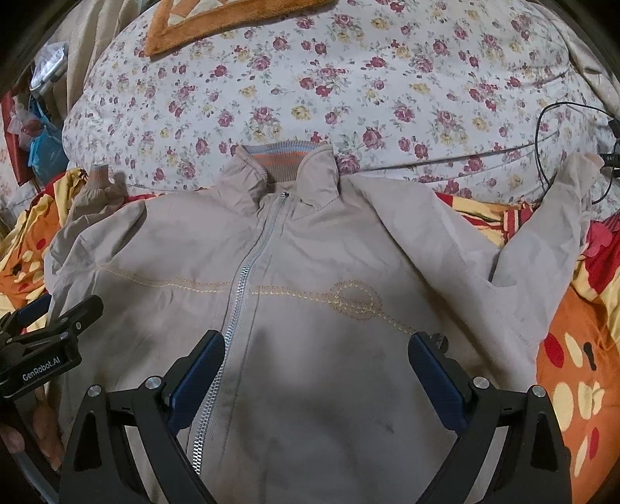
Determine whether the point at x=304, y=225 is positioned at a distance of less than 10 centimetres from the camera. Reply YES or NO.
NO.
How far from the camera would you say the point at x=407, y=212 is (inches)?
Depth: 7.4 inches.
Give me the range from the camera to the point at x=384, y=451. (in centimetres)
8.7 centimetres from the camera.
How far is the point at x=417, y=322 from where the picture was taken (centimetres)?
Depth: 14.9 centimetres.
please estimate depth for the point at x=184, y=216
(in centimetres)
26.0 centimetres from the camera.
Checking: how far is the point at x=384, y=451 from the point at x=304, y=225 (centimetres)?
That's roughly 20.2 centimetres.
